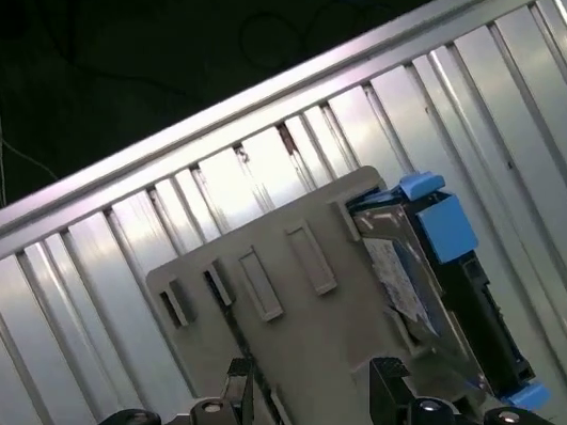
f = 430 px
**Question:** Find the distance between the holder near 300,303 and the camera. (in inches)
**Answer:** About 13.3 inches

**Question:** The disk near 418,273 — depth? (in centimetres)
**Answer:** About 21.6 centimetres

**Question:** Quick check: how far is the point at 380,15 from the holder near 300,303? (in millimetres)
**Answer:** About 1083 millimetres

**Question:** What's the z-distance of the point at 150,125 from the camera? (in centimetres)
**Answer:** About 117.5 centimetres

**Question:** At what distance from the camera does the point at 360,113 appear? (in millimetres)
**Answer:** About 352 millimetres

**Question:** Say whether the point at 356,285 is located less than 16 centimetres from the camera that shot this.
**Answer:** No

